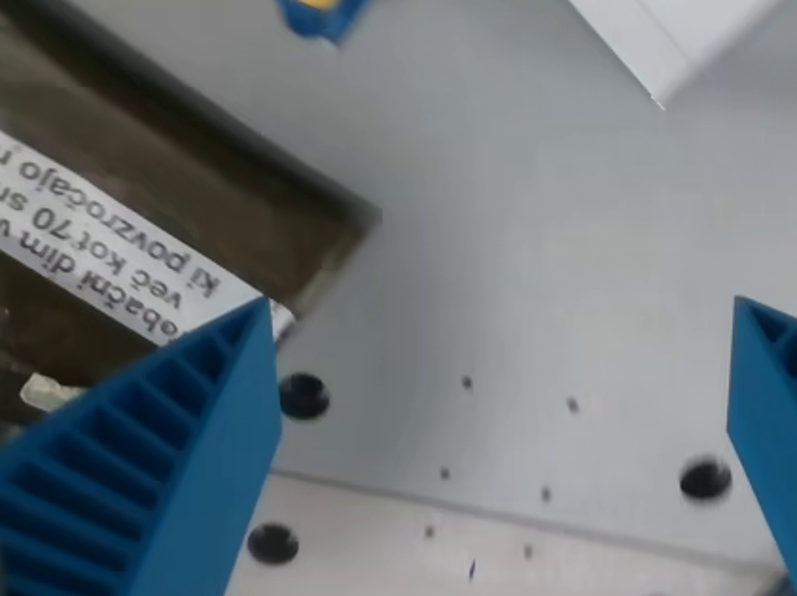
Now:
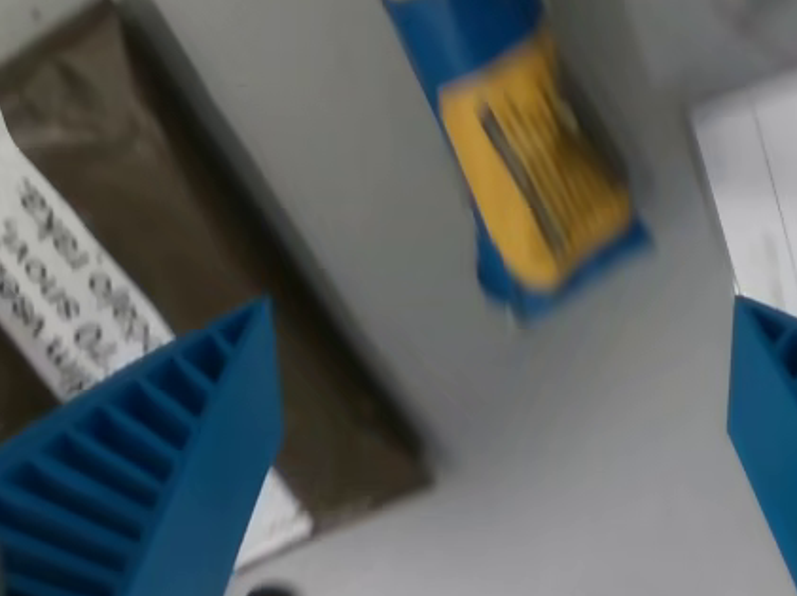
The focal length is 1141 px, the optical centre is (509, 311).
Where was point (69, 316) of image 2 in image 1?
[21, 207]
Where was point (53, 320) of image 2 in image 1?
[13, 216]
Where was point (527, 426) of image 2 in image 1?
[417, 153]
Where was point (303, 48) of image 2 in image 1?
out of view
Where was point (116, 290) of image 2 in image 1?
[44, 170]
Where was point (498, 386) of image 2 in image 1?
[377, 128]
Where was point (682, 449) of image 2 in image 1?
[553, 117]
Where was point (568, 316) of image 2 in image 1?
[400, 40]
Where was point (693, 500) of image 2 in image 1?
[587, 159]
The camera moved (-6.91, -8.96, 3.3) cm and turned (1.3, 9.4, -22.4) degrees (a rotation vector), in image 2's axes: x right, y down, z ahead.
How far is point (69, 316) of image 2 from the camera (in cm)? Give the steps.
In image 1: (21, 207)
Lens distortion: small
With the camera's turn undone = (21, 207) rotated by (-1.3, -9.4, 22.4) degrees = (-131, -6)
Parallax in y = -6 − 316 = -322 px
Pixels from centre = -6 − 311 = -317 px
Depth = (focal length × move down − pixels from centre × move ahead) ÷ parallax = (1141 × (-8.96) − (-317) × 3.3) ÷ (-322) = (-10223.36 − (-1046.1)) ÷ (-322) = -9177.26 ÷ (-322) = 28.5 cm
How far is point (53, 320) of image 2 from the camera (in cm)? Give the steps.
In image 1: (13, 216)
Lens distortion: small
With the camera's turn undone = (13, 216) rotated by (-1.3, -9.4, 22.4) degrees = (-144, -1)
Parallax in y = -1 − 320 = -321 px
Pixels from centre = -1 − 311 = -312 px
Depth = (focal length × move down − pixels from centre × move ahead) ÷ parallax = (1141 × (-8.96) − (-312) × 3.3) ÷ (-321) = (-10223.36 − (-1029.6)) ÷ (-321) = -9193.76 ÷ (-321) = 28.6 cm
